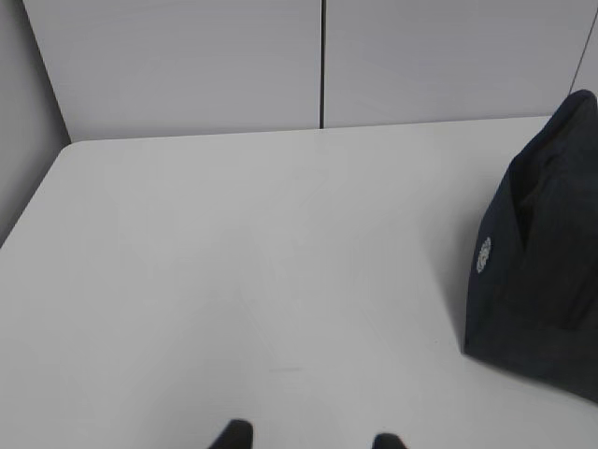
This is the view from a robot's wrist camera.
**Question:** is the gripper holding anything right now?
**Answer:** no, nothing's in it

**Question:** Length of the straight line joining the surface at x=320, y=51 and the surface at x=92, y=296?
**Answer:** 41.6cm

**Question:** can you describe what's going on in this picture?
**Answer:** it's a mostly empty white surface with pale panels behind it. a dark fabric item with a small round pale patch sits at the right edge, partly out of view. two dark gripper tips poke in at the bottom.

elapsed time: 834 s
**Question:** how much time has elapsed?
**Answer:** 834 seconds have elapsed.

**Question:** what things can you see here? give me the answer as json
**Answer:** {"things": ["white tabletop", "dark fabric item with a round pale patch", "pale panels", "two dark gripper tips"]}

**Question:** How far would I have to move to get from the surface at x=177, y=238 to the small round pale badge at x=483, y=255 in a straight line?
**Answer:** 31.5cm

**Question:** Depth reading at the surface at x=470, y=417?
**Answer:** 36.4cm

